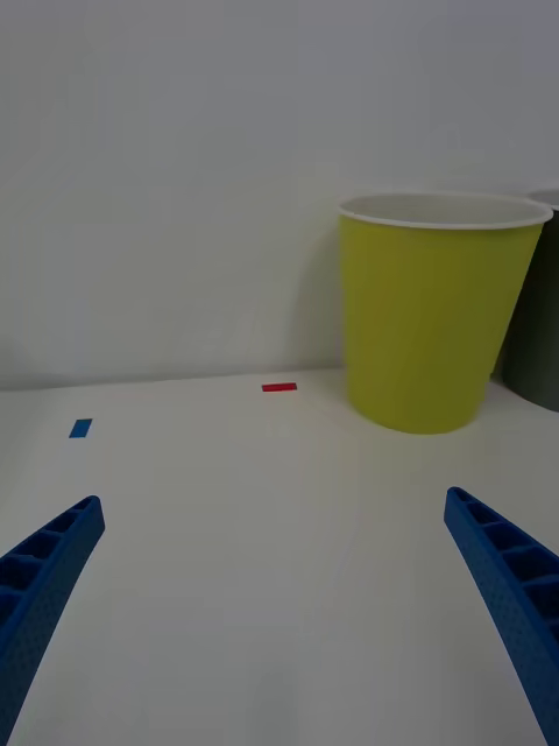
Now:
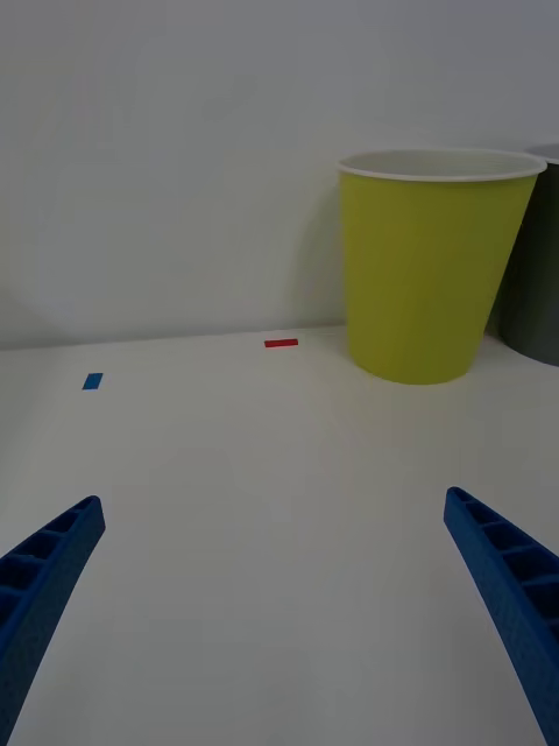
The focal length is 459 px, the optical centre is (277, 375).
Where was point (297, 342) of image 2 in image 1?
[295, 386]
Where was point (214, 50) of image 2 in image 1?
[215, 96]
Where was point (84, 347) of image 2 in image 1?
[74, 389]
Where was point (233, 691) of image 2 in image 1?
out of view
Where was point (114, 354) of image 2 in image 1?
[105, 397]
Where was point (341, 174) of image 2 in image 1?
[342, 218]
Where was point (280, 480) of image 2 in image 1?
[275, 542]
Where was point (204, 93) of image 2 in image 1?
[204, 137]
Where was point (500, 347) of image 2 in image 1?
[505, 394]
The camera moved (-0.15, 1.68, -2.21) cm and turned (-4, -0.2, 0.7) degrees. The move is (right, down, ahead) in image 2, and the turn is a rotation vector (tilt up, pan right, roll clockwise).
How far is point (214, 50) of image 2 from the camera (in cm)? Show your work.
Same point in image 1: (215, 96)
Lens distortion: small
With the camera's turn undone = (215, 96) rotated by (4, 0.2, -0.7) degrees = (210, 51)
Shift in x = 210 - 214 = -4 px, too small to triangulate
Depth by eye ≈ 48.2 cm
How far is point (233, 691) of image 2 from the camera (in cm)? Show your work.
Same point in image 1: out of view, so can't triangulate
Depth by eye ≈ 25.6 cm
